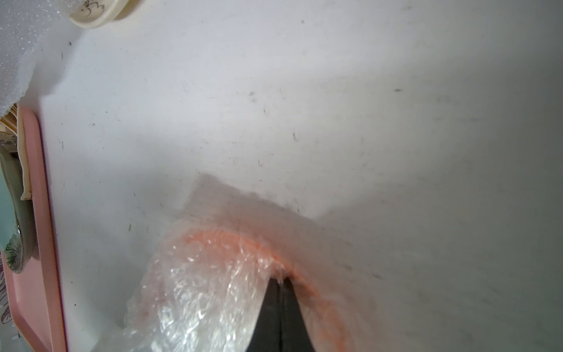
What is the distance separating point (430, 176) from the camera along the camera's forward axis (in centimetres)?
7.2

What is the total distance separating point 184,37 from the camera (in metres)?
0.120

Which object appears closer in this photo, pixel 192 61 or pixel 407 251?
pixel 407 251

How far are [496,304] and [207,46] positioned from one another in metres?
0.165

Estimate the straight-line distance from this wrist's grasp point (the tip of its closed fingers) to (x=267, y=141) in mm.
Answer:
67

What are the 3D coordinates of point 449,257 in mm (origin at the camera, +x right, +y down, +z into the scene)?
(62, 28, 72)

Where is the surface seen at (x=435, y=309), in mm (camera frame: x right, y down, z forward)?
(60, 48, 75)

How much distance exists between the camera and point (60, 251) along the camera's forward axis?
0.271 m

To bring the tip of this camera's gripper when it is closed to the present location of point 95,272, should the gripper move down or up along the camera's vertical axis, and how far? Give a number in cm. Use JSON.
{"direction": "down", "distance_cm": 5.1}

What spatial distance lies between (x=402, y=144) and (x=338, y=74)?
0.037m

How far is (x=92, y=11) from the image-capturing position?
5.56 inches

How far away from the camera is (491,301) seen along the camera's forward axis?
0.222 feet

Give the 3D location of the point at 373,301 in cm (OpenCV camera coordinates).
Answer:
(4.1, 5.2, 8.6)

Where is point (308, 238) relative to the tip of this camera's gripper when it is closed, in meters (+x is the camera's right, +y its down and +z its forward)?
(0.013, -0.022, 0.001)

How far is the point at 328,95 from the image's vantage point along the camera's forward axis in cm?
8.5

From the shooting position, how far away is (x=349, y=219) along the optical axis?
0.086m

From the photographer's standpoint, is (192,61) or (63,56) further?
(63,56)

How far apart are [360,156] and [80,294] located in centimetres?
36.1

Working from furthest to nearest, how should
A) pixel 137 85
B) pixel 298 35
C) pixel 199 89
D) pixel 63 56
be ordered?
pixel 63 56
pixel 137 85
pixel 199 89
pixel 298 35

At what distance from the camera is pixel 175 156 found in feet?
0.438

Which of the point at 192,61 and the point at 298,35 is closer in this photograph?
the point at 298,35

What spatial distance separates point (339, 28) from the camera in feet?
0.264

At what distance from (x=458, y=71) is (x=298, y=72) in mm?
58

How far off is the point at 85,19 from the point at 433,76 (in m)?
0.221

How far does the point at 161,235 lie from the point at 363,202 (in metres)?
0.145

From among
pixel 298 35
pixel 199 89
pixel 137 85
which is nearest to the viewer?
pixel 298 35

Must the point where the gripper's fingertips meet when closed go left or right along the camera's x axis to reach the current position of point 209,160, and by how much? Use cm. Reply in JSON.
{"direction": "left", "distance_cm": 4.3}
